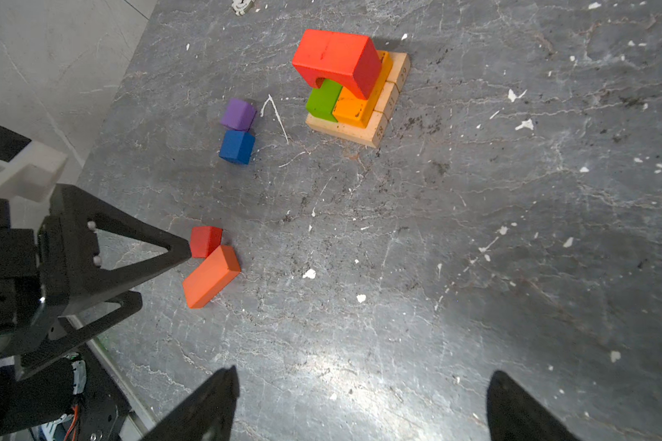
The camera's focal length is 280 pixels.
**Question:** Someone facing the camera is told to glance toward the small red block near (207, 236). With 12 o'clock straight ahead, should they glance nearer 9 o'clock or 3 o'clock?
**Answer:** 3 o'clock

**Question:** Is a small leftward camera yaw a good way to centre the small red block near (207, 236)?
**Answer:** yes

